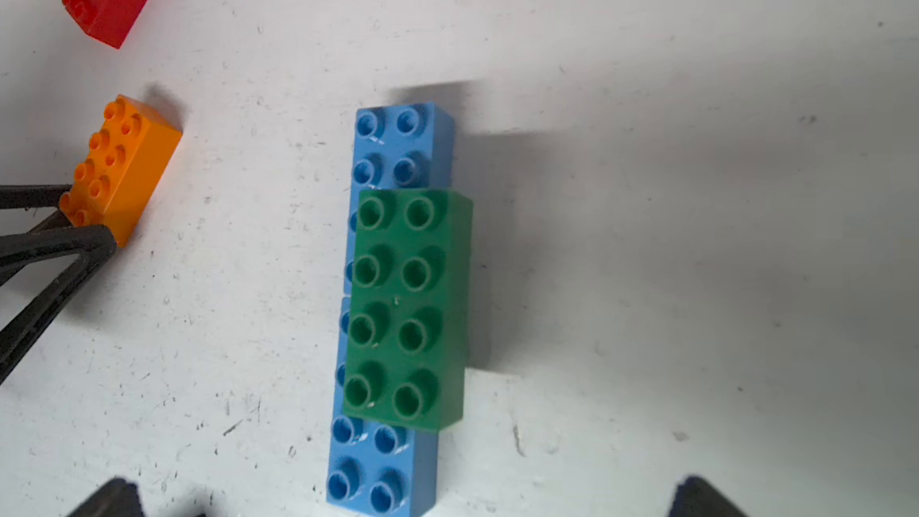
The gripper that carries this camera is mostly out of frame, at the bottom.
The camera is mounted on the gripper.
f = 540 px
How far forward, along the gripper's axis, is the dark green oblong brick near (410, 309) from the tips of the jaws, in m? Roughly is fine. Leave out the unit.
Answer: 0.06
